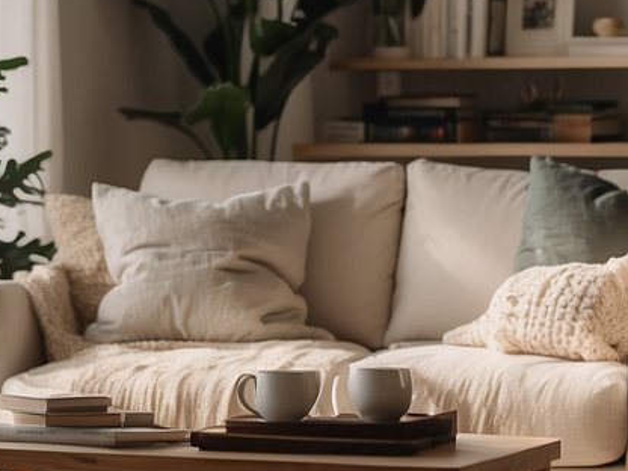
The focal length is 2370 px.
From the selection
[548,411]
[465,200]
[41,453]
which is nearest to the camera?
[41,453]

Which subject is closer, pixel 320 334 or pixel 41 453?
pixel 41 453

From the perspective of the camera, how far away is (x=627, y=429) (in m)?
4.59

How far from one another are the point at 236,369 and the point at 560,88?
233cm

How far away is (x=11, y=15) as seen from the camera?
6144mm

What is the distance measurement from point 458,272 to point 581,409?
0.86 meters

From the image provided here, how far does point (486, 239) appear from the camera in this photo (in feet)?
17.5

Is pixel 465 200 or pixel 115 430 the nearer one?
pixel 115 430

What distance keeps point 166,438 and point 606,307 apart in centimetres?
124

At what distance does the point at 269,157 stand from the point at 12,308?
1.83m

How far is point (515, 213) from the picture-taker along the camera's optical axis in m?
5.35

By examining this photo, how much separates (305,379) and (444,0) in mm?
3163

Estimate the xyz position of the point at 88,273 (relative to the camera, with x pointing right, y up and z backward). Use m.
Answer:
(-0.51, -0.09, -5.32)

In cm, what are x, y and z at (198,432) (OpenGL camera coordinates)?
(-18, -31, -379)

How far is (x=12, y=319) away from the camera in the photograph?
5.07 metres

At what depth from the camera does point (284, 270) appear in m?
5.31

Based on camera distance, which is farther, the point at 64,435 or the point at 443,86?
the point at 443,86

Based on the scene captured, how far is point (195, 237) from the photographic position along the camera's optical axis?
5237mm

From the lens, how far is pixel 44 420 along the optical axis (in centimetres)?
386

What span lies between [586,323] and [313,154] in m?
2.16

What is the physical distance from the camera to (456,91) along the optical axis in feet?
22.9

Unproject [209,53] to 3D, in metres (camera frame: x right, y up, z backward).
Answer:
(-0.30, 0.52, -6.77)

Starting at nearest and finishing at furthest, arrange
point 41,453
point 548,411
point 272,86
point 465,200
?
point 41,453
point 548,411
point 465,200
point 272,86
